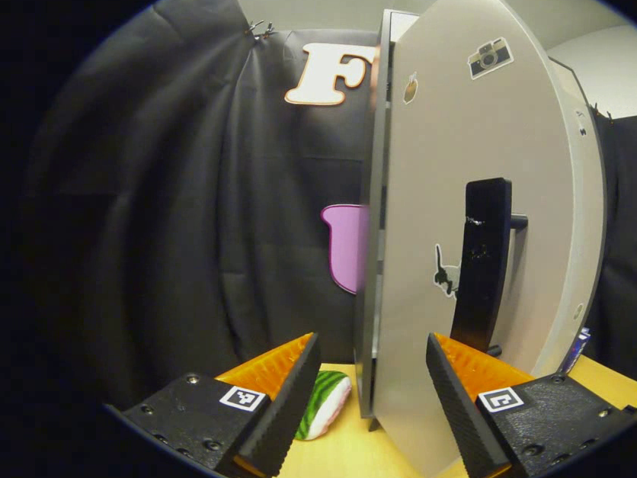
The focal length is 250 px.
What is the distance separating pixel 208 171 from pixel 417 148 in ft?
1.73

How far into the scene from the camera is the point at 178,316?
19.39 inches

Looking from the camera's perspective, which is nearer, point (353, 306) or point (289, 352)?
point (289, 352)

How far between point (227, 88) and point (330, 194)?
48.9cm

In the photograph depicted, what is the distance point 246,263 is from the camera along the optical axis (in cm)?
66.5

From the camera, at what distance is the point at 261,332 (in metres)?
0.70

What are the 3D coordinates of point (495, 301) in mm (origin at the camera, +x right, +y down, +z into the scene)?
(84, 37, 92)

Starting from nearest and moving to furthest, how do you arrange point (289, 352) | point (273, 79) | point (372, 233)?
point (289, 352) < point (372, 233) < point (273, 79)

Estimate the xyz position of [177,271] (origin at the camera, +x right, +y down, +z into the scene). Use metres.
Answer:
(-0.341, 0.086, 0.504)

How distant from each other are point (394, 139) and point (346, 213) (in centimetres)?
38.0

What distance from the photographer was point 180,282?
1.679ft

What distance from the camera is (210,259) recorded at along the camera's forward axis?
0.59m

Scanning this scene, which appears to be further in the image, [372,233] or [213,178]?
[213,178]

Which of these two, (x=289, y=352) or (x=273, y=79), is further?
(x=273, y=79)

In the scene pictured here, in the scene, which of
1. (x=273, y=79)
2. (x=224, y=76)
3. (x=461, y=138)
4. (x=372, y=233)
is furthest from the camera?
(x=273, y=79)

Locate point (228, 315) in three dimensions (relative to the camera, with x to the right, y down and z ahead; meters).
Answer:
(-0.271, 0.247, 0.642)

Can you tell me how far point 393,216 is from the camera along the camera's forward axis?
286mm

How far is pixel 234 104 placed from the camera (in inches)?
23.62

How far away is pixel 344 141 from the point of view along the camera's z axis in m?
0.62

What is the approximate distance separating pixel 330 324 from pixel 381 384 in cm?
41.0

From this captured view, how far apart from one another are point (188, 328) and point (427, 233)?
0.59 m

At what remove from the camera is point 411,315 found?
23.6 cm
